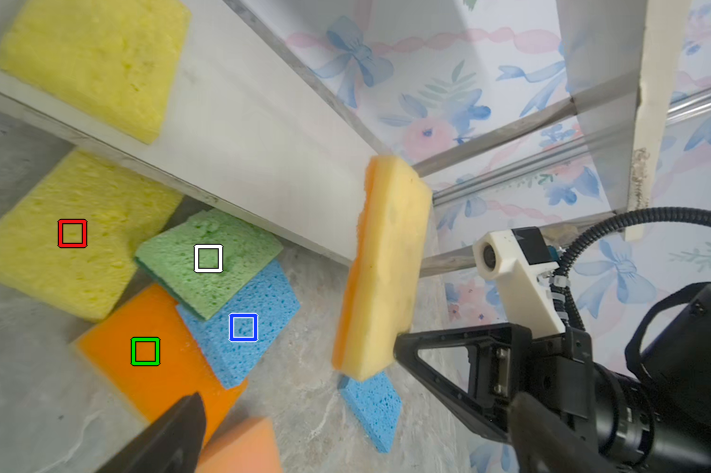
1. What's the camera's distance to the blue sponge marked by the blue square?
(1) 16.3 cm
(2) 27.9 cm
(2) 27.9 cm
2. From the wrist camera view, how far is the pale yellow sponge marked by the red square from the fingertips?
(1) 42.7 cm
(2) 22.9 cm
(2) 22.9 cm
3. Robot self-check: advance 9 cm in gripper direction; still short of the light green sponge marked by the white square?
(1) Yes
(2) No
(1) Yes
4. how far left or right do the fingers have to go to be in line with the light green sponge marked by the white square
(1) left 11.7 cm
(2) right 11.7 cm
(1) left 11.7 cm
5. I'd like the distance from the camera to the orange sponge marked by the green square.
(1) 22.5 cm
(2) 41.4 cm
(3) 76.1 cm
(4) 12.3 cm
(1) 22.5 cm
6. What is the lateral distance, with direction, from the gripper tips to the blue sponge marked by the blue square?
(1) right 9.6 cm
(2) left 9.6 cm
(2) left 9.6 cm
